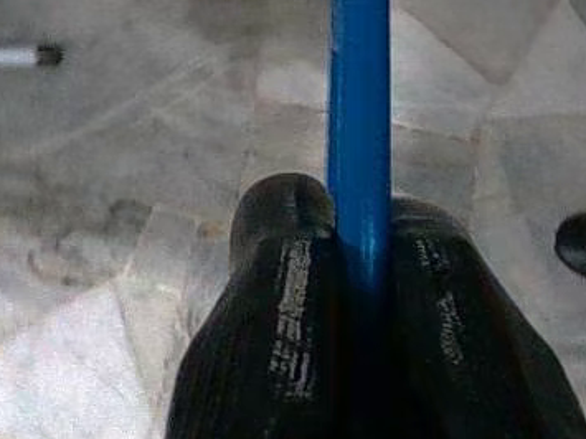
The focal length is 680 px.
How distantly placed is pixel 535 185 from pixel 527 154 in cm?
3.7

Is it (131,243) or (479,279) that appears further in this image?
(131,243)

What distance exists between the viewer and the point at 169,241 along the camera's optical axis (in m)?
0.77

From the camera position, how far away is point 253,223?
0.273 ft

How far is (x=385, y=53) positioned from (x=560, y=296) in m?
0.66

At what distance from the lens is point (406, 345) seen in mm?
67

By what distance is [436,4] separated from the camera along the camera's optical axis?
80.3 cm

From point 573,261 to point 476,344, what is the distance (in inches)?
26.41

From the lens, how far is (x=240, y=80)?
81.0 cm

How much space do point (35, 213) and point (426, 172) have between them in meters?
0.46

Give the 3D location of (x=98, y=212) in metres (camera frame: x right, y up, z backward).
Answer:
(-0.228, 0.009, -0.793)

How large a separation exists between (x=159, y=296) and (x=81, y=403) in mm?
138

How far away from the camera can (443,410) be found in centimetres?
6.1

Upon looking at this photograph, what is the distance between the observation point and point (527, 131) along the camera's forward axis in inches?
29.09

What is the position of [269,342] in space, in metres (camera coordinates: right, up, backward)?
(-0.002, -0.011, -0.063)

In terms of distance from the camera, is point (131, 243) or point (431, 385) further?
point (131, 243)

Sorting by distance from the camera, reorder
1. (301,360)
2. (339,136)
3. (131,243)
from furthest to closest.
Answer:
(131,243) > (339,136) > (301,360)

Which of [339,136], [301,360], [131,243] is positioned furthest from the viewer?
[131,243]

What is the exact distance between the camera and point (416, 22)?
2.625ft

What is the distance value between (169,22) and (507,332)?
0.84m

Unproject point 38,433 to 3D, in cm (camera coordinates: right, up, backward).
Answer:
(-27.0, -22.7, -73.1)

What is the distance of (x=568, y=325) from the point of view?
2.216ft

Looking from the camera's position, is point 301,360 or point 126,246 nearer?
point 301,360
